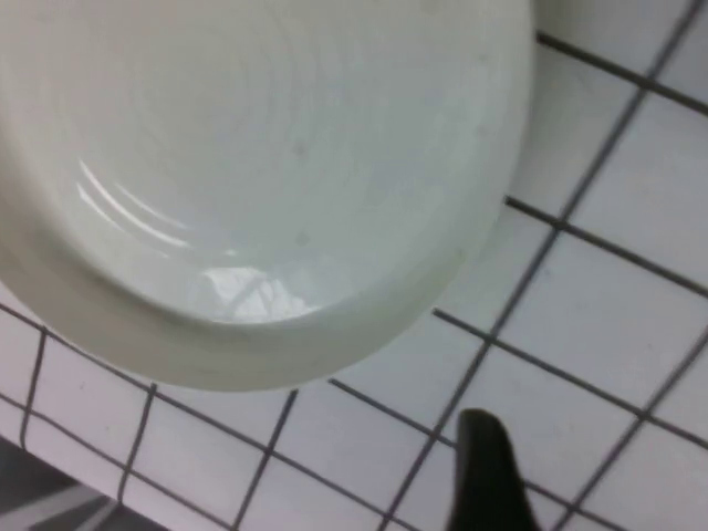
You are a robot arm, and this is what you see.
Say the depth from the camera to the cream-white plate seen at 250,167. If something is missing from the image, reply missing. 0.236 meters.
